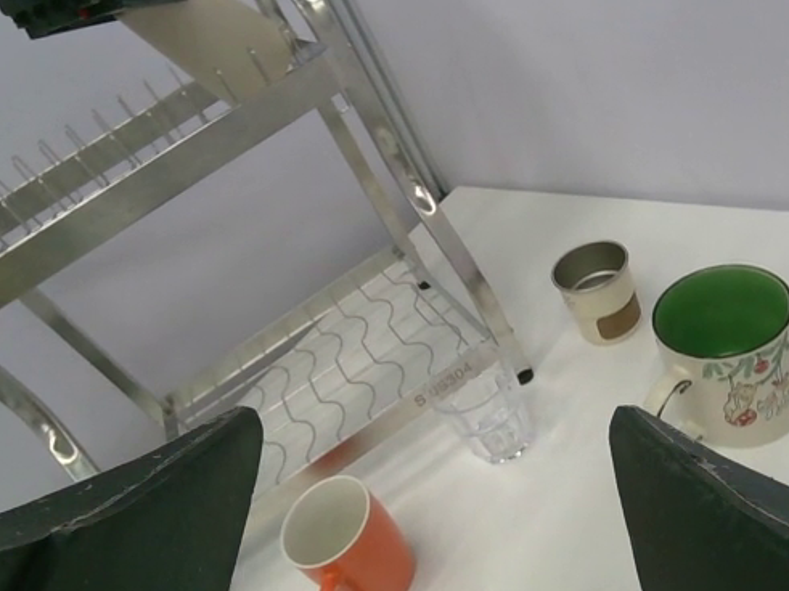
Prompt: Cropping away the half of the image with the beige cup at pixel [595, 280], which half would be kept, right or left?
(a) right (b) left
Response: (b)

Prompt: Would pushing the mug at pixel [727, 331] to the left, as seen from the camera, move it toward the beige cup?
(a) no (b) yes
Response: (b)

Prompt: To find the mug in a copy of this photo rotated 180 degrees, should you look on the left or right?
(a) right (b) left
Response: (b)

